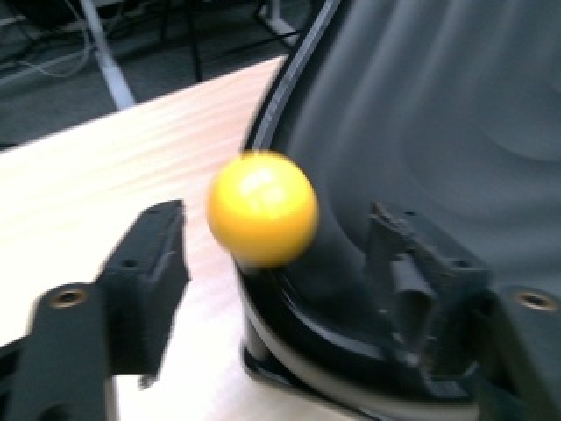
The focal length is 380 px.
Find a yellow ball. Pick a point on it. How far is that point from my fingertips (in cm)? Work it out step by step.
Where the fingertips would meet: at (276, 235), depth ≈ 11.4 cm
Yellow ball: at (262, 206), depth ≈ 12.6 cm
Forward = object depth - fingertip depth = 12.6 - 11.4 = 1.2 cm
Right of the fingertips ≈ -0.4 cm
Down from the fingertips ≈ -0.9 cm
Distance = √(forward² + right² + down²) = √(1.2² + (-0.4)² + (-0.9)²) = 1.6 cm
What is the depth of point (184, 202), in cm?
28.9
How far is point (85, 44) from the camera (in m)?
1.68
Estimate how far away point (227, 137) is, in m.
0.33
